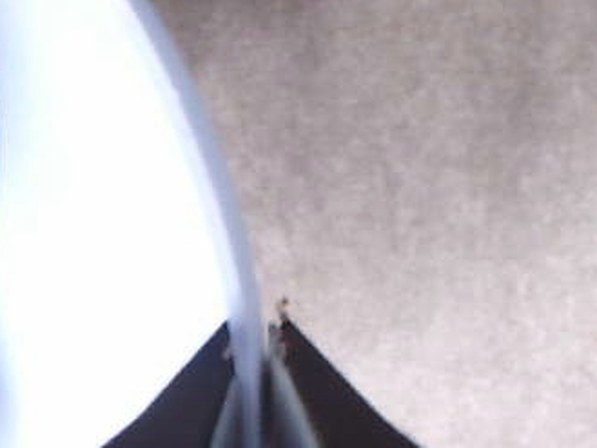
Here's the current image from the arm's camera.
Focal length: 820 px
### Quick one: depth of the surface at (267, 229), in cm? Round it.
I'd estimate 26 cm.

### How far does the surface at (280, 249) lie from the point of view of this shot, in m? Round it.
Approximately 0.26 m.

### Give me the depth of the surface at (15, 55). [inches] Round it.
Its depth is about 6 in.

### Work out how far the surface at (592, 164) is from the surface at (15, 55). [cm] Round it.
Best guess: 14 cm.

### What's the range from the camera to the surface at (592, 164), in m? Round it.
About 0.21 m.

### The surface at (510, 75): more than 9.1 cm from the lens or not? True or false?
true

